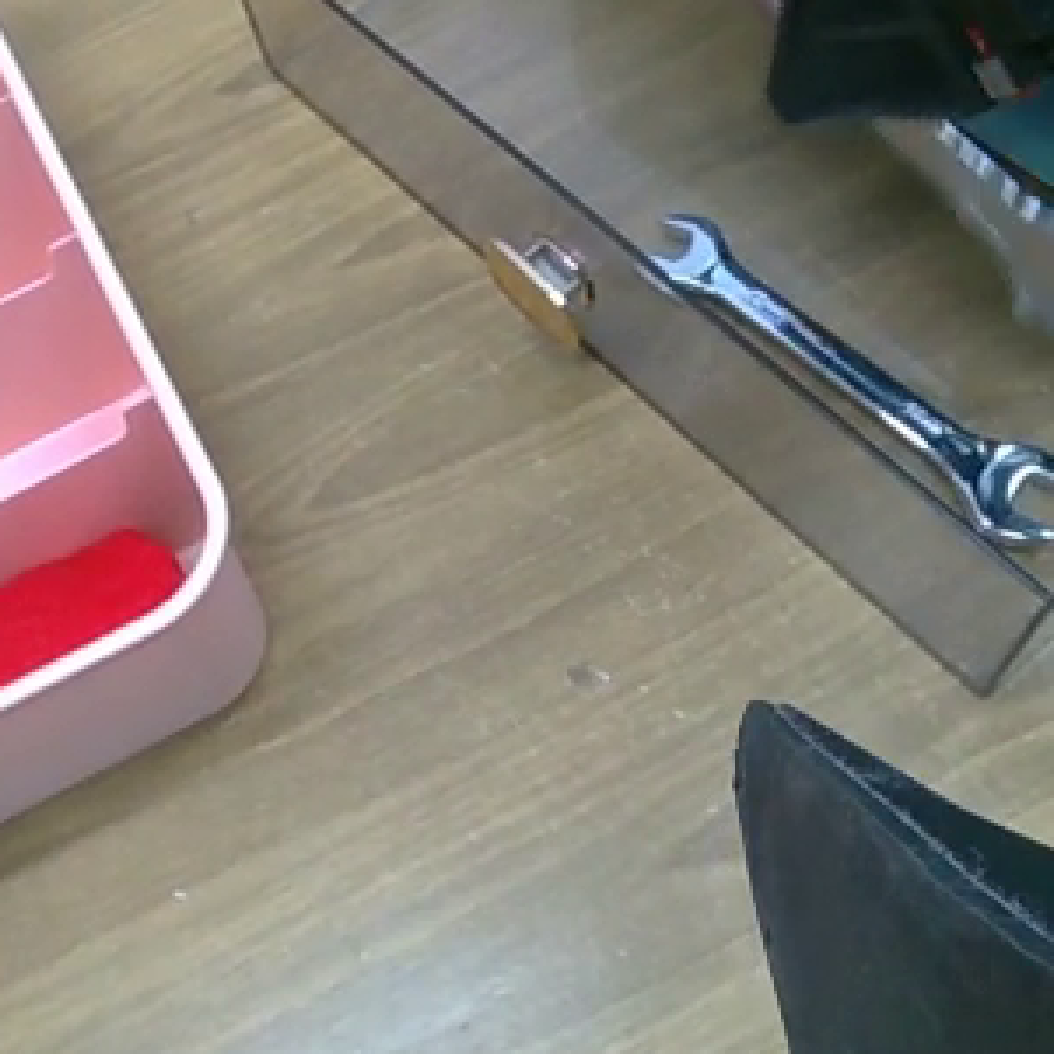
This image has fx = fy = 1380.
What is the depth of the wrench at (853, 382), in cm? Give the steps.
Physical size ≈ 12.7 cm
Edges: (665, 255), (1016, 493)
Size in the image = √((1016 - 665)² + (493 - 255)²) = 424 px
Depth = focal length · physical size / size in the image = 1380 · 12.7 / 424 = 41.3 cm
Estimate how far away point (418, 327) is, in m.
0.440
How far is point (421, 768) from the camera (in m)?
0.381
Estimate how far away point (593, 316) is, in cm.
39.9
